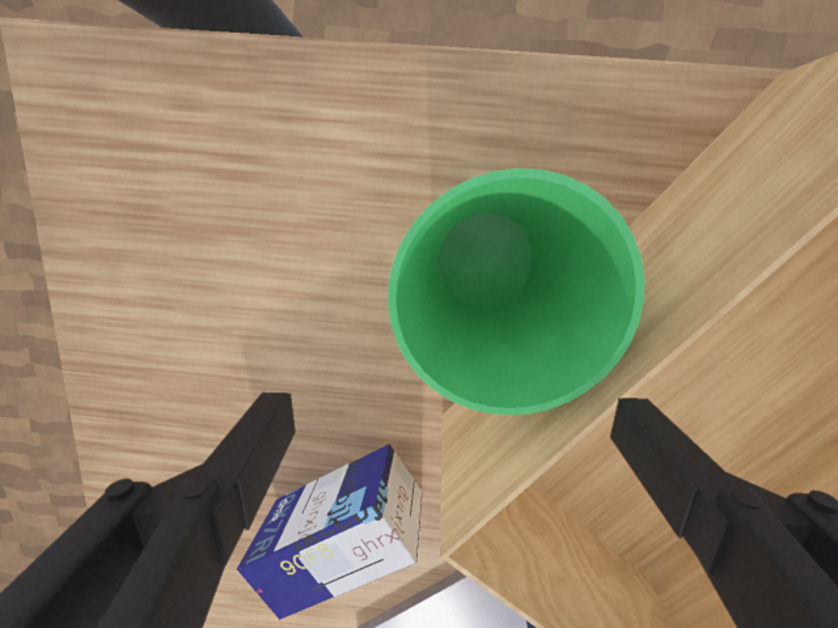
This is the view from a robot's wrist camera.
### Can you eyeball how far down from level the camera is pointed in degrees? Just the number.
74

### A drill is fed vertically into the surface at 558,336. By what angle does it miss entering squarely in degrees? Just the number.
83

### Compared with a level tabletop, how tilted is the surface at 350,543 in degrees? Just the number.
0

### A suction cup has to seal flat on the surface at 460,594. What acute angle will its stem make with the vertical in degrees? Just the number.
0

